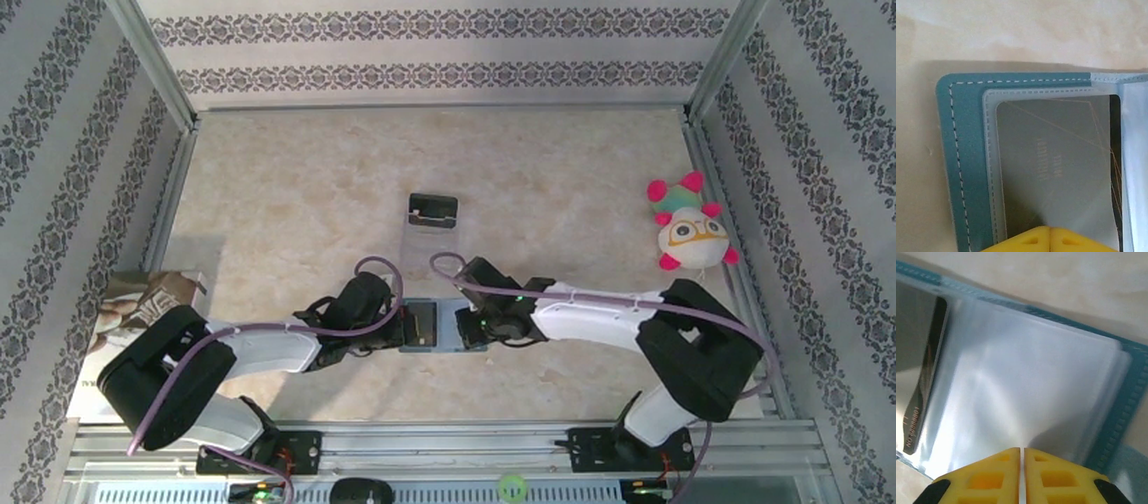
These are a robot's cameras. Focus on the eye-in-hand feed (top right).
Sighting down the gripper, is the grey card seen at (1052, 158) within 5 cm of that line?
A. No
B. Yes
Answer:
B.
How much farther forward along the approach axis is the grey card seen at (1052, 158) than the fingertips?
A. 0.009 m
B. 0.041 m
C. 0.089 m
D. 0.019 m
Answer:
D.
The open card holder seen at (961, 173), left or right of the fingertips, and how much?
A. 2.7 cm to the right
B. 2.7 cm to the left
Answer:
B.
